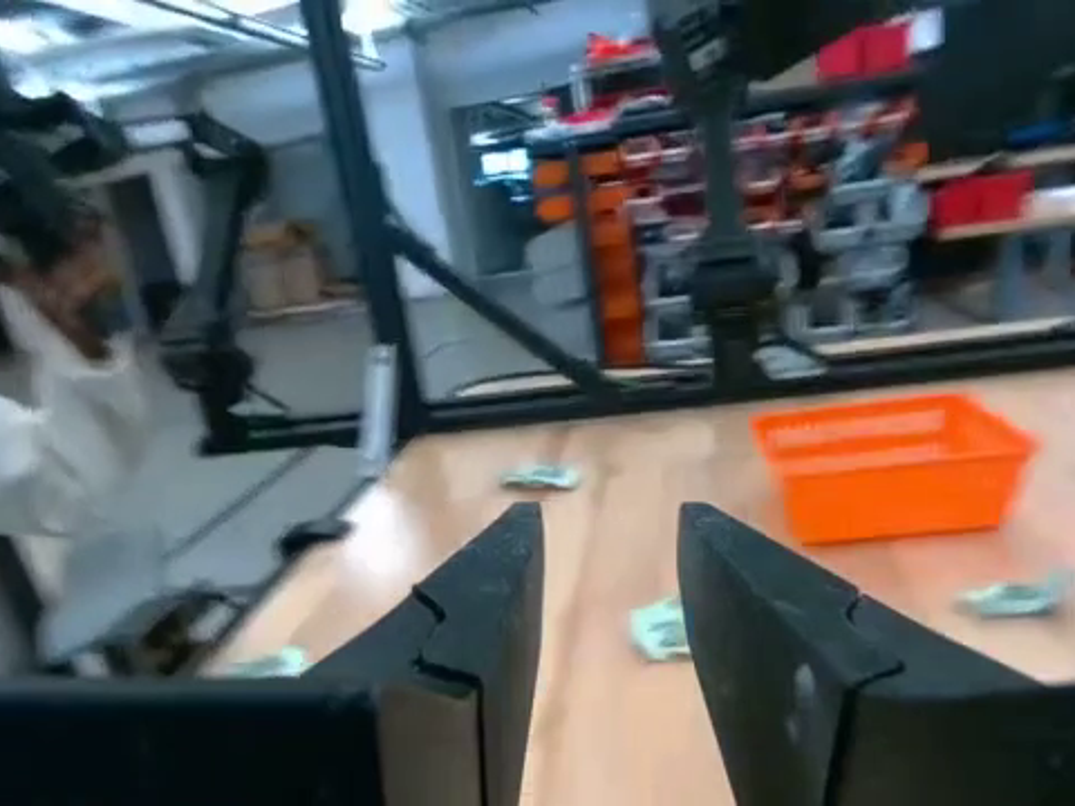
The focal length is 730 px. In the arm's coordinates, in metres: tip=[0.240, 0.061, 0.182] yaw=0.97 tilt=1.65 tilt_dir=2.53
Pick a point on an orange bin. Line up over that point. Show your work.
Orange bin: at (894, 469)
Spot straight below the gripper: below the picture
Error right in the picture ≈ 0.178 m
Error up in the picture ≈ 0.300 m
Picture right, in the arm's axes = (cos(yaw), sin(yaw)) = (cos(0.97), sin(0.97)) = (0.565, 0.825)
Picture up, in the arm's axes = (-sin(yaw), cos(yaw)) = (-0.825, 0.565)
Move = error right · picture right + error up · picture up = 0.178 · (0.565, 0.825) + 0.300 · (-0.825, 0.565) = (-0.147, 0.316) m
Target = tip + move = (0.240, 0.061) + (-0.147, 0.316) = (0.093, 0.377) m
Length of the move = √((-0.147)² + 0.316²) = 0.349 m
Lined up already (within 0.02 m)? 0.349 ≥ 0.02, so no
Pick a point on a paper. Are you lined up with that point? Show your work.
Paper: at (1013, 601)
Spot straight below the gripper: below the picture
Error right in the picture ≈ 0.203 m
Error up in the picture ≈ 0.227 m
Picture right, in the arm's axes = (cos(yaw), sin(yaw)) = (cos(0.97), sin(0.97)) = (0.565, 0.825)
Picture up, in the arm's axes = (-sin(yaw), cos(yaw)) = (-0.825, 0.565)
Move = error right · picture right + error up · picture up = 0.203 · (0.565, 0.825) + 0.227 · (-0.825, 0.565) = (-0.073, 0.296) m
Target = tip + move = (0.240, 0.061) + (-0.073, 0.296) = (0.167, 0.357) m
Length of the move = √((-0.073)² + 0.296²) = 0.305 m
Lined up (within 0.02 m)? 0.305 ≥ 0.02, so no
